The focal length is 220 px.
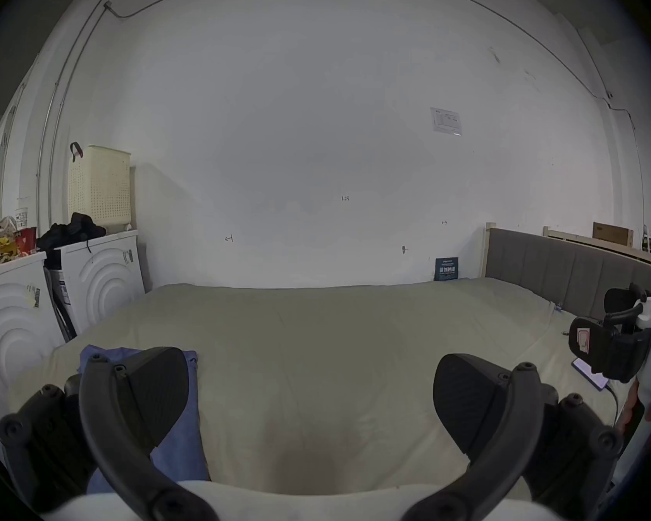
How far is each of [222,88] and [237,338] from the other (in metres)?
1.347

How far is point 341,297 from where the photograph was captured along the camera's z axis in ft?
3.316

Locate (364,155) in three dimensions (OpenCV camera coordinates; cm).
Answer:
(21.6, -56.6, 109.1)

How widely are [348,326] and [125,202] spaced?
141.4 centimetres

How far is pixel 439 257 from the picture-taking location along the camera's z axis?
4.051ft

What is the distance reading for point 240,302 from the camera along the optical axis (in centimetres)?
93.8

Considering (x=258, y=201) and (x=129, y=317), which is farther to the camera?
(x=258, y=201)

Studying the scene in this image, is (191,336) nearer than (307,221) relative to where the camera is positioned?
Yes

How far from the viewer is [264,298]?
3.289ft

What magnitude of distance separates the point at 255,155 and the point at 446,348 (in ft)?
3.994

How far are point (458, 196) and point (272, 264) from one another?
3.889 ft

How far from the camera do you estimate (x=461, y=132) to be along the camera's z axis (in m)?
1.077

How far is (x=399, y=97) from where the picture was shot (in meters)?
1.019

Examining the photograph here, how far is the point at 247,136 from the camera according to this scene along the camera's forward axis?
3.372 feet

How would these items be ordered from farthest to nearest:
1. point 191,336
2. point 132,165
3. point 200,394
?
1. point 132,165
2. point 191,336
3. point 200,394

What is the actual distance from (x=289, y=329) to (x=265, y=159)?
872 mm

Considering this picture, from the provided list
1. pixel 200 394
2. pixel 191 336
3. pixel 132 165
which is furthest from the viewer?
pixel 132 165

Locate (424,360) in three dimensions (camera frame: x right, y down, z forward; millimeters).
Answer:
(276, 278, 532)

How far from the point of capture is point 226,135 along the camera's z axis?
3.336ft

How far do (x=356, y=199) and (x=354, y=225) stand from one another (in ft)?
0.460

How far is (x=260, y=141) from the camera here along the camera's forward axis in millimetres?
1041

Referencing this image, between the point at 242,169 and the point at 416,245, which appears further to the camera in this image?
the point at 416,245

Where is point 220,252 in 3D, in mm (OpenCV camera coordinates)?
(-595, -41, 1157)
